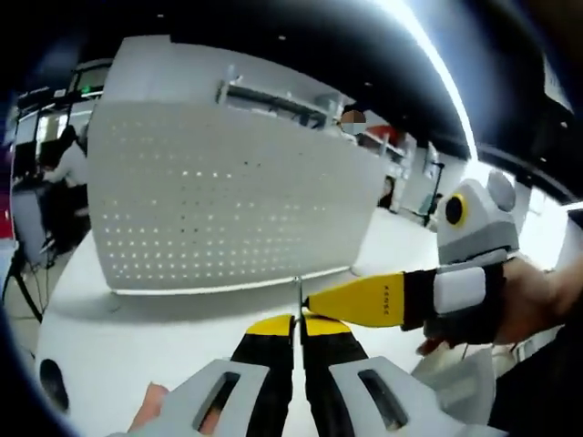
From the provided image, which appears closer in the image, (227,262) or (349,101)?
(227,262)

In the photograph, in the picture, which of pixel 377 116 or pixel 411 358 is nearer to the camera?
pixel 411 358

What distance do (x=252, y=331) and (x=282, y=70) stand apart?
3321 millimetres

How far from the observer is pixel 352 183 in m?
0.476

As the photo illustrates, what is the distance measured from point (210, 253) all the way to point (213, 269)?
1.53 inches

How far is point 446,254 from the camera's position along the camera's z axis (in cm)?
12.9

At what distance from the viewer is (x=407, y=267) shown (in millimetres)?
723

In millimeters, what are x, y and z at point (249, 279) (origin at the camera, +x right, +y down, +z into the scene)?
(-105, 130, 428)

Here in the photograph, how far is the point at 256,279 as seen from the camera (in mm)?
440

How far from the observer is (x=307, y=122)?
9.511 feet

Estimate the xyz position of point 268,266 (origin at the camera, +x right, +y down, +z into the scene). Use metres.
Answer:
(-0.061, 0.101, 0.441)

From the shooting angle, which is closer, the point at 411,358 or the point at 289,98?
the point at 411,358

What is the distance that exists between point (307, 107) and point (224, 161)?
2591mm

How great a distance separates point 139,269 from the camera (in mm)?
280

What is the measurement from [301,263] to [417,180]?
189.31 inches

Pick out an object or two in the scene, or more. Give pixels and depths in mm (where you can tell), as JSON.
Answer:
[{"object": "white table", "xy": [137, 346]}, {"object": "big white pegboard", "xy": [228, 200], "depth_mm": 331}, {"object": "thin upright metal hook wire", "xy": [300, 293]}]

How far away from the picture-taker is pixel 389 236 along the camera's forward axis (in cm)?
109.4

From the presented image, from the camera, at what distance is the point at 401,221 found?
5.284 ft
